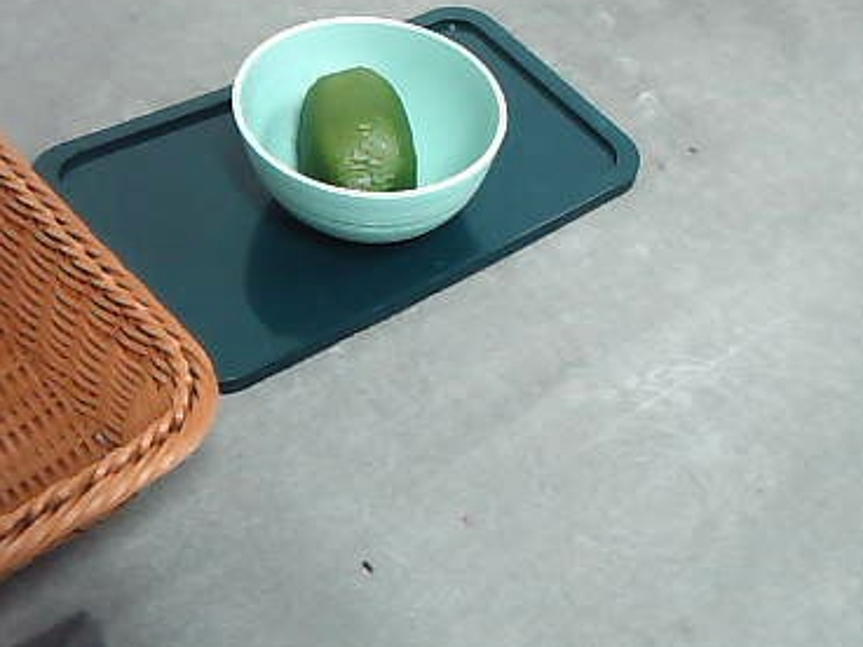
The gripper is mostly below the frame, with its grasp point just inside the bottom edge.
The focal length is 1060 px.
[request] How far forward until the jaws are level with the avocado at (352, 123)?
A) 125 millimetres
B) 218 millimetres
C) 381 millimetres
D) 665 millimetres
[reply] C)
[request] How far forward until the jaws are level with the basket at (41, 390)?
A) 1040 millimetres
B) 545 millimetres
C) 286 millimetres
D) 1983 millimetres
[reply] C)
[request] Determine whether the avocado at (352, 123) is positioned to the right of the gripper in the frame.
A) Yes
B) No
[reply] B)
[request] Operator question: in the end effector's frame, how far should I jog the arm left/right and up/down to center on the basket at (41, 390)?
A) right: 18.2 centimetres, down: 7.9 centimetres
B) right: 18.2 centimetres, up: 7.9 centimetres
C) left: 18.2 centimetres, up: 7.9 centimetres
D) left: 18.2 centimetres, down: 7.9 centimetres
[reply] D)
